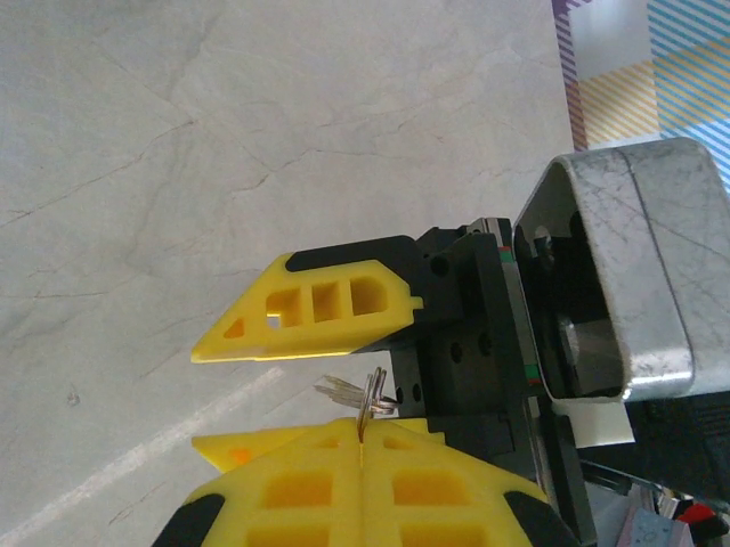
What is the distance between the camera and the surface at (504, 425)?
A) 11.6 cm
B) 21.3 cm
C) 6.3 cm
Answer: A
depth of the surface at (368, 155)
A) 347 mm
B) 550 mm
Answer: A
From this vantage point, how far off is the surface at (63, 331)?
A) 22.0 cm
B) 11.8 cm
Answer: A
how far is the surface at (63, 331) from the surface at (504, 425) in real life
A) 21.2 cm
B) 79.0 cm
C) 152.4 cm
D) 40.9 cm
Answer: A
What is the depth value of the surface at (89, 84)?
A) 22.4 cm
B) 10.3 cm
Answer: A
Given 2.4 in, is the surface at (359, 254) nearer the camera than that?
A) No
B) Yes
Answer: A
